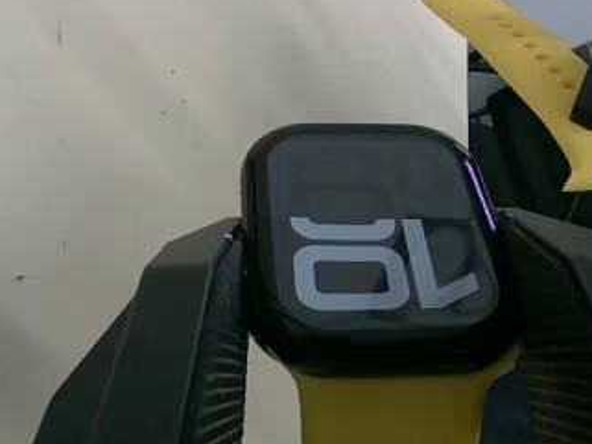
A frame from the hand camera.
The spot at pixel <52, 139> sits 15 centimeters from the camera.
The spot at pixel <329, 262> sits 9 centimeters from the camera.
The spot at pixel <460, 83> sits 46 centimeters from the camera.
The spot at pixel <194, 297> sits 8 centimeters from the camera.
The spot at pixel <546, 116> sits 15 centimeters from the camera.
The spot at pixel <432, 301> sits 9 centimeters from the camera.
